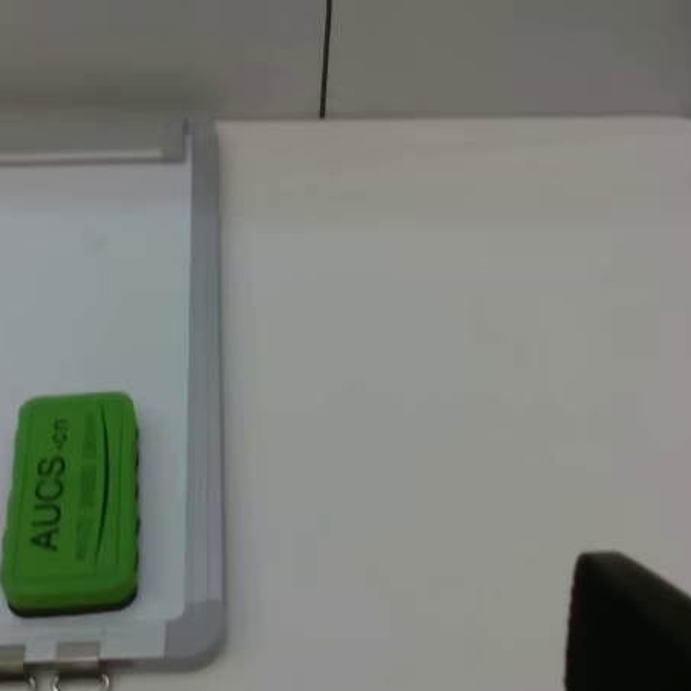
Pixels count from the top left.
1. Camera distance of the eraser? (Unit: meters)
roughly 0.416 meters
2. Measure the sideways offset of the eraser from the jaws. (Unit: meters)
left: 0.070 meters
